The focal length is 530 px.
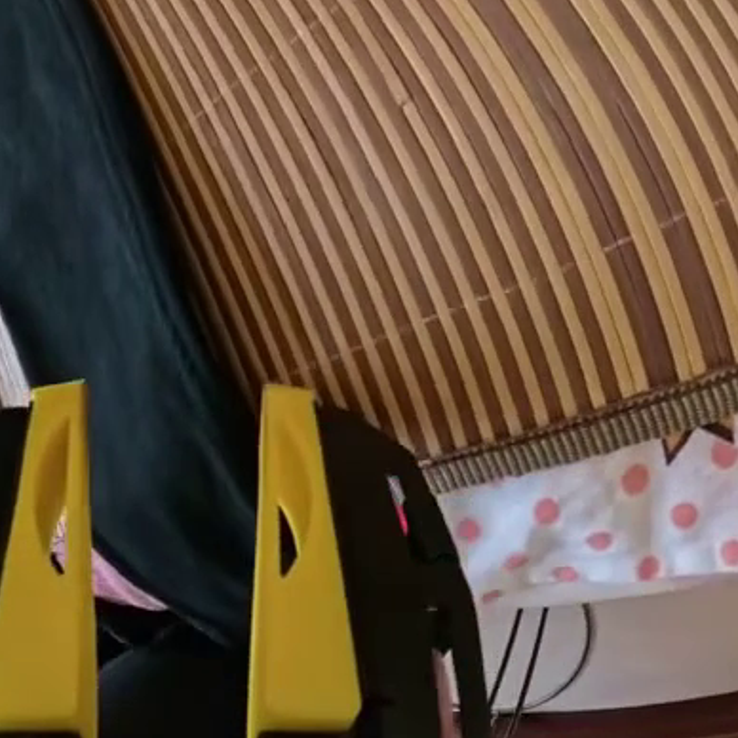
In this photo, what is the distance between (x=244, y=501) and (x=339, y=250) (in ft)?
0.32

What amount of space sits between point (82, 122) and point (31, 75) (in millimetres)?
56

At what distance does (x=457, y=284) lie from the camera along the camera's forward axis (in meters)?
0.17

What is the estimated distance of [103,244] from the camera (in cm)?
20.3

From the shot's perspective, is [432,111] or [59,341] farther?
[59,341]

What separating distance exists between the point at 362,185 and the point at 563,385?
0.09 m

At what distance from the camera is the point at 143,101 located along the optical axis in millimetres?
193

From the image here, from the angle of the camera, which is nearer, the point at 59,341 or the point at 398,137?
the point at 398,137

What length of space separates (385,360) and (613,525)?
0.306ft

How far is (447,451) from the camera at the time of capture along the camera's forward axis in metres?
0.18

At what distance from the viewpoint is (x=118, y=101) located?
0.19 meters

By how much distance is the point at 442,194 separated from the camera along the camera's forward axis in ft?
0.54

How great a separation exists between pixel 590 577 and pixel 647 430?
59 mm

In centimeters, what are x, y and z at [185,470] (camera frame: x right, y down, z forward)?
(-7.1, 4.1, 20.1)

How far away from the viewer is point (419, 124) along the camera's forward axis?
0.530 ft

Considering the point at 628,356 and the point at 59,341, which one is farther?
the point at 59,341

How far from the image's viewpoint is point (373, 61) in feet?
0.53

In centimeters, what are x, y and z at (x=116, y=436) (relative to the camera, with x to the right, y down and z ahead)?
(-11.1, 3.0, 21.7)

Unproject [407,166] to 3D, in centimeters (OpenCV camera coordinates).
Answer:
(1.5, -6.3, 16.6)

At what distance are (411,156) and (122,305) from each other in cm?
12.7

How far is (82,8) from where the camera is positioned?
0.19 m
